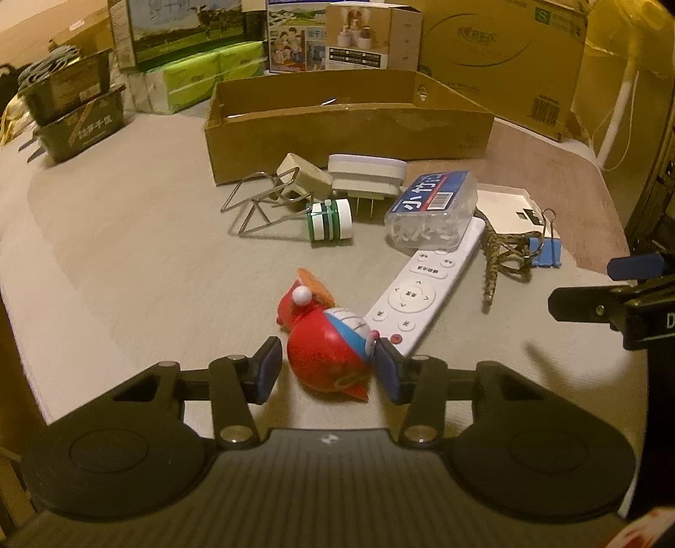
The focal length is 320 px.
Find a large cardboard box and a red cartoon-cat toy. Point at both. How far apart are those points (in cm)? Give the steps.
Large cardboard box: pixel (404, 115), depth ≈ 29.4 cm
Red cartoon-cat toy: pixel (329, 347), depth ≈ 13.9 cm
Offset across the image ≈ 20.9 cm
Depth offset = 29.4 - 13.9 = 15.5 cm
Straight-line distance = √(offset across the image² + depth offset²) = √(20.9² + 15.5²) = 26.0 cm
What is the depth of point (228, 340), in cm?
18.5
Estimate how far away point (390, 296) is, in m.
0.20
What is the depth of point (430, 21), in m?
0.44
